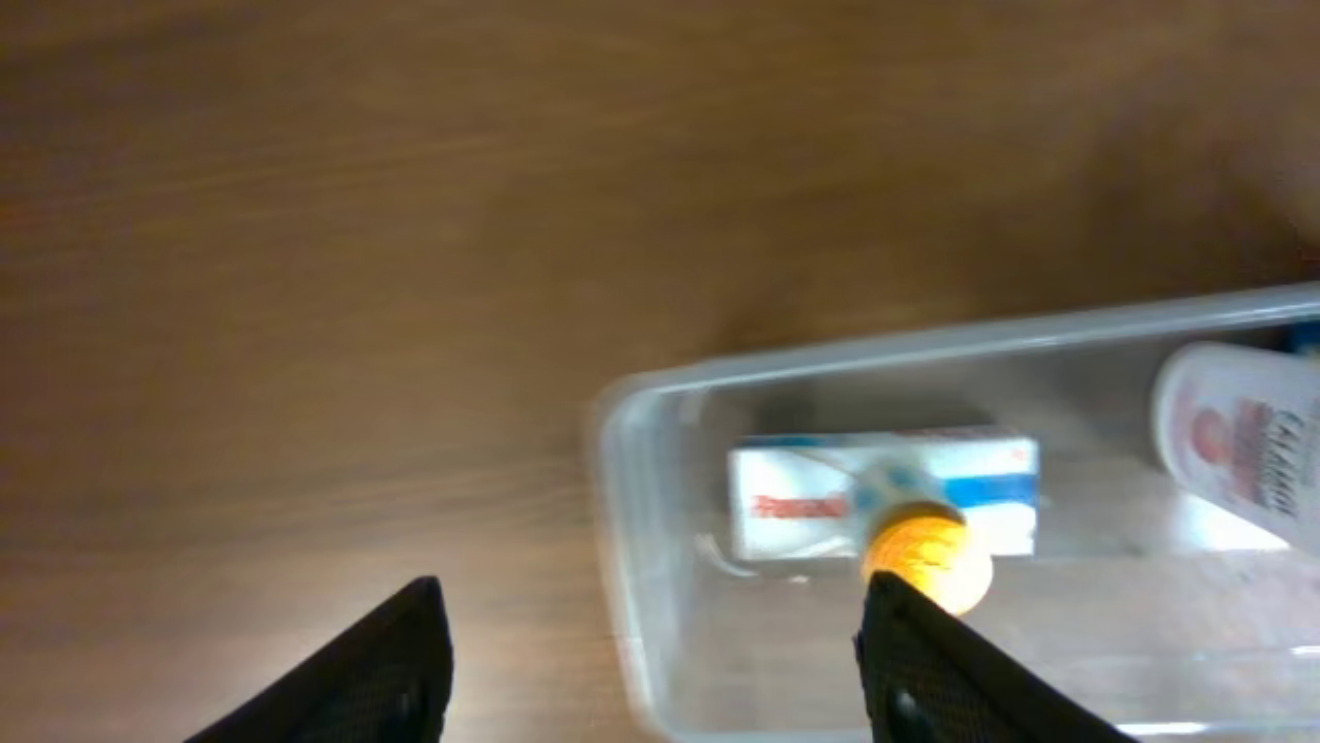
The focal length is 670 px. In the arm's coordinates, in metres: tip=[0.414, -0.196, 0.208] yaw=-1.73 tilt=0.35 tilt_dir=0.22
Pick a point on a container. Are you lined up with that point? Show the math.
Container: at (1158, 607)
Going straight down, the gripper lands at: (721, 387)
Error right in the image ≈ 0.196 m
Error up in the image ≈ -0.093 m
Image right, in the arm's axes = (cos(yaw), sin(yaw)) = (cos(-1.73), sin(-1.73)) = (-0.159, -0.987)
Image up, in the arm's axes = (-sin(yaw), cos(yaw)) = (0.987, -0.159)
Move = error right × image right + error up × image up = 0.196 × (-0.159, -0.987) + (-0.093) × (0.987, -0.159) = (-0.123, -0.179) m
New position = tip + move = (0.414, -0.196) + (-0.123, -0.179) = (0.291, -0.375) m
Distance to move = √((-0.123)² + (-0.179)²) = 0.217 m
Lined up (within 0.02 m)? 0.217 ≥ 0.02, so no
